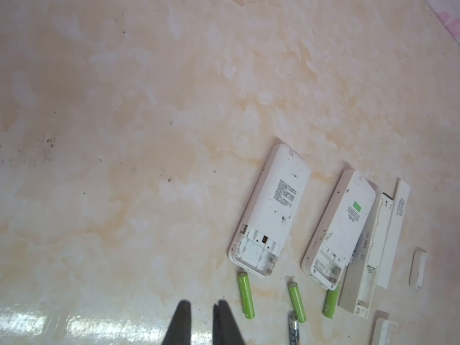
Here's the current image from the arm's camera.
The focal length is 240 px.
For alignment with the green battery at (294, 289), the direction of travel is right.
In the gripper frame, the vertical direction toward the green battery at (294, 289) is down.
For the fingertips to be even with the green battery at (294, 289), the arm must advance 12.8 cm.
